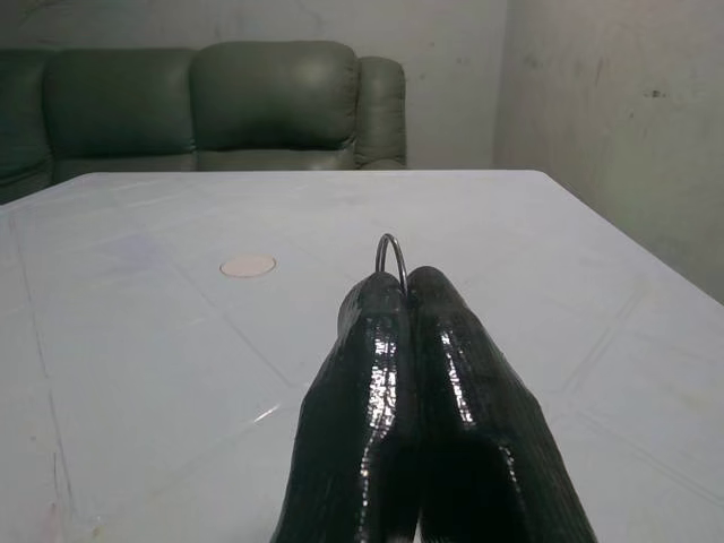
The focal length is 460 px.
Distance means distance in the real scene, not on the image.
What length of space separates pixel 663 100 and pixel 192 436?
89.3 cm

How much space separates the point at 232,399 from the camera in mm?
247

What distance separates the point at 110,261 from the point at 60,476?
0.26 meters

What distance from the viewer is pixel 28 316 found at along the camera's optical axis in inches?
12.78

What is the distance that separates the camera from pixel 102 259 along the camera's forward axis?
42.1cm

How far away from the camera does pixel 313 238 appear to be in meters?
0.47

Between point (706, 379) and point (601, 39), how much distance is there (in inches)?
38.03

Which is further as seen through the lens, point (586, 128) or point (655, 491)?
point (586, 128)

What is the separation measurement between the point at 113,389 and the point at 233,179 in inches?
24.26

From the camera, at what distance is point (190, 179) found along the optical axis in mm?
819

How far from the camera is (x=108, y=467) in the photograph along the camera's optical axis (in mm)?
205

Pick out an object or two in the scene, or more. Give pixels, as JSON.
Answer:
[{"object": "thin wire key ring", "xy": [391, 255]}]

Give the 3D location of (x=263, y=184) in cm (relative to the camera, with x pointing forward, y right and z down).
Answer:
(78.0, -17.7, -13.7)

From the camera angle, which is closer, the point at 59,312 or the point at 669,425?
the point at 669,425

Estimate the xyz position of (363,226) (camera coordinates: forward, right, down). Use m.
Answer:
(0.508, -0.004, -0.043)

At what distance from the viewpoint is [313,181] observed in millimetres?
794

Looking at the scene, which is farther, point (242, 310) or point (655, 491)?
point (242, 310)

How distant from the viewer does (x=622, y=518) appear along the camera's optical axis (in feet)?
0.60
